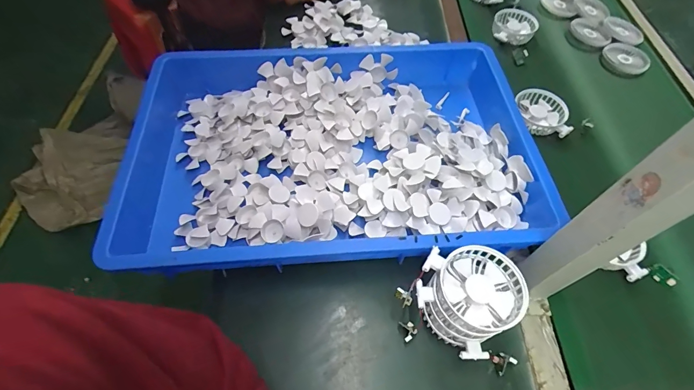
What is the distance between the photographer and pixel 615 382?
0.41m

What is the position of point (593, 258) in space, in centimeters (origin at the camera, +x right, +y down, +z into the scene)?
(24.6, 6.3, 34.7)

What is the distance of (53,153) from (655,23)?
73.87 inches

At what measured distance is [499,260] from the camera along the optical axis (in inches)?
15.34

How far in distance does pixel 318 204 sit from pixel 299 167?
3.45 inches

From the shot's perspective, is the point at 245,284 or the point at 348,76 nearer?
the point at 245,284

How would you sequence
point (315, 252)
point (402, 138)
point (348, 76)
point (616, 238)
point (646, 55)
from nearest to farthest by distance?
point (616, 238) → point (315, 252) → point (402, 138) → point (348, 76) → point (646, 55)

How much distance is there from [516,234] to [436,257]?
116 millimetres

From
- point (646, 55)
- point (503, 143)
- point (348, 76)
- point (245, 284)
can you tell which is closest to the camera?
point (245, 284)

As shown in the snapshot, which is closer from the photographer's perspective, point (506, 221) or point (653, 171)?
point (653, 171)

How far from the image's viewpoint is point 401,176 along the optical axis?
0.49m

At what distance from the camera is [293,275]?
463 mm

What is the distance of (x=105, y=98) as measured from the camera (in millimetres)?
1366

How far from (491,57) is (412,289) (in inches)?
17.02

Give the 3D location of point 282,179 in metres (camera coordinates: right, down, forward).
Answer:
(-0.099, -0.023, 0.532)

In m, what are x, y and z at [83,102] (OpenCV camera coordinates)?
(-1.044, -0.365, 1.380)

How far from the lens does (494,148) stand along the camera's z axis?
1.801 ft

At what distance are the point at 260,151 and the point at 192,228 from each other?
0.15 metres

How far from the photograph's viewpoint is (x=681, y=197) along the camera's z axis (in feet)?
0.83

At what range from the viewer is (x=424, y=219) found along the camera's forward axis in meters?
0.47

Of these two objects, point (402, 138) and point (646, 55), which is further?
point (646, 55)

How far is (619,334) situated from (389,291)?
28.7cm

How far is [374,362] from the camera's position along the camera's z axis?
0.42 meters
